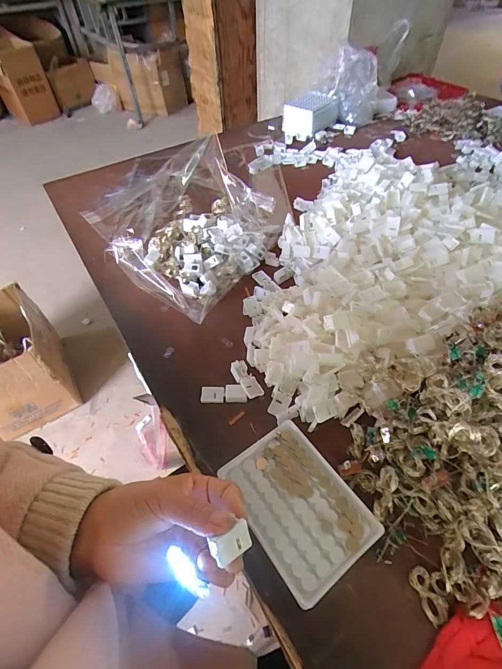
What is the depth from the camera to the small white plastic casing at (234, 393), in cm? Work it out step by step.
Opposite edges: (224, 395), (246, 395)
True size across the line of sight ≈ 2.6 cm
Size in the image = 246 - 224 = 22 px
Focal length ≈ 340 px
Distance from the camera = focal length * true size / size in the image = 340 * 2.6 / 22 = 40.2 cm
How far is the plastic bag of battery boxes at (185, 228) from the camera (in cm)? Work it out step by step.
Opposite edges: (142, 289), (266, 168)
True size across the line of sight ≈ 25.7 cm
Size in the image = sqrt((266 - 142)^2 + (289 - 168)^2) = 173 px
Distance from the camera = focal length * true size / size in the image = 340 * 25.7 / 173 = 50.5 cm
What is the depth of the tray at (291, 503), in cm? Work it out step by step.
Opposite edges: (242, 452), (343, 575)
True size across the line of sight ≈ 15.1 cm
Size in the image = sqrt((343 - 242)^2 + (575 - 452)^2) = 159 px
Distance from the camera = focal length * true size / size in the image = 340 * 15.1 / 159 = 32.3 cm
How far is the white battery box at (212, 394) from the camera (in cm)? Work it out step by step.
Opposite edges: (200, 395), (224, 395)
True size across the line of sight ≈ 2.9 cm
Size in the image = 224 - 200 = 24 px
Distance from the camera = focal length * true size / size in the image = 340 * 2.9 / 24 = 41.1 cm
